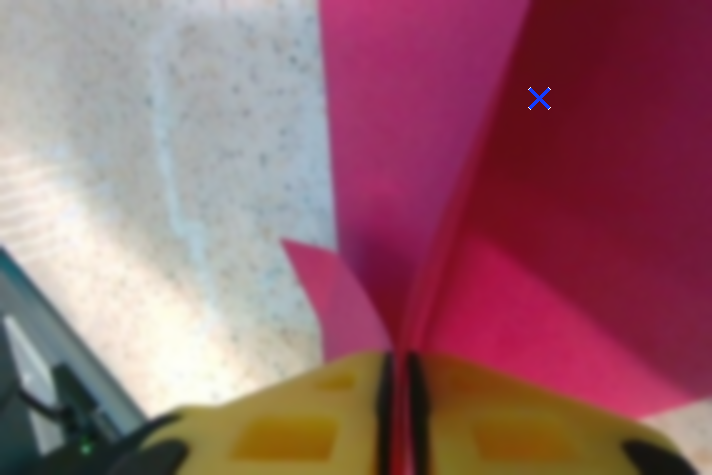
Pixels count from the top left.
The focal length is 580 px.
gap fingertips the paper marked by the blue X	52 millimeters
